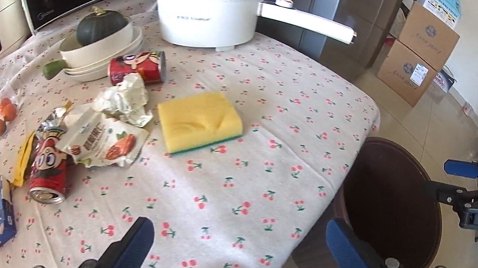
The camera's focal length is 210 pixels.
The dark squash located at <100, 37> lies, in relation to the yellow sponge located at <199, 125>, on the left side of it in the image.
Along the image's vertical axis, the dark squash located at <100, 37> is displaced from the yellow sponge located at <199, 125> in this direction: up.
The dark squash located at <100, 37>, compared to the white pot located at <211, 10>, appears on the left side in the image.
